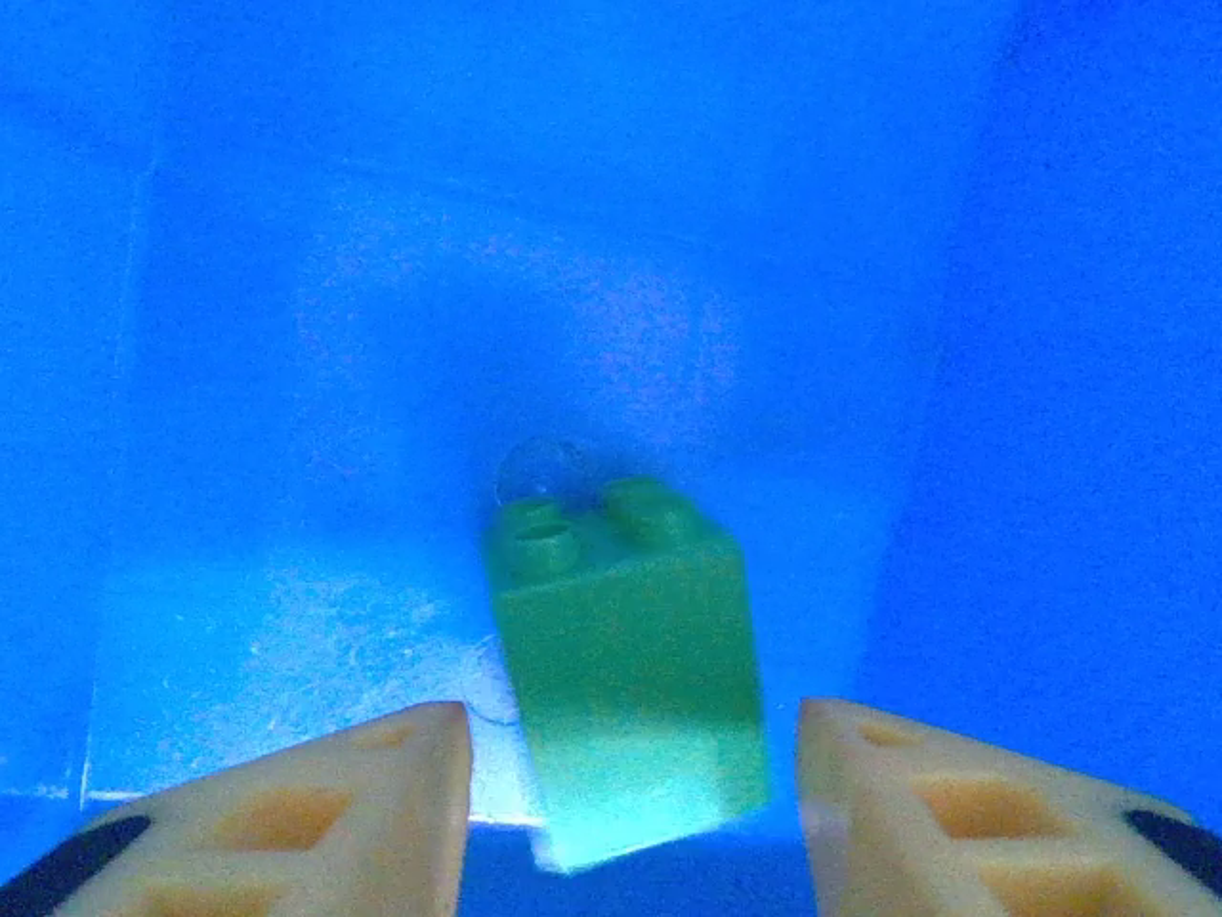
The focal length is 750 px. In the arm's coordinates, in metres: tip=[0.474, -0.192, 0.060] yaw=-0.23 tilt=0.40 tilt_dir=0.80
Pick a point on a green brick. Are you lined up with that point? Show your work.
Green brick: at (621, 669)
Spot straight below the gripper: (629, 738)
Gap right in the image ≈ -0.001 m
Gap up in the image ≈ 0.009 m
Image right, in the arm's axes = (cos(yaw), sin(yaw)) = (cos(-0.23), sin(-0.23)) = (0.974, -0.228)
Image up, in the arm's axes = (-sin(yaw), cos(yaw)) = (0.228, 0.974)
Move = gap right × image right + gap up × image up = -0.001 × (0.974, -0.228) + 0.009 × (0.228, 0.974) = (0.001, 0.009) m
Target = tip + move = (0.474, -0.192) + (0.001, 0.009) = (0.475, -0.183) m
Distance to move = √(0.001² + 0.009²) = 0.009 m
Lined up (within 0.02 m)? 0.009 < 0.02, so yes
